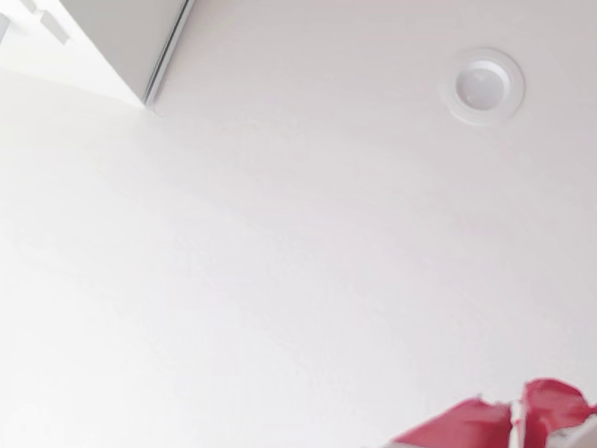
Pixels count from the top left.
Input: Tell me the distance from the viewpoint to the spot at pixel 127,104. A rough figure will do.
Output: approx. 33 in
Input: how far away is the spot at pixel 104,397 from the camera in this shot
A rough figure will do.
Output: approx. 31 in
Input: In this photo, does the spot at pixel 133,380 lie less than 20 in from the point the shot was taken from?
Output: no
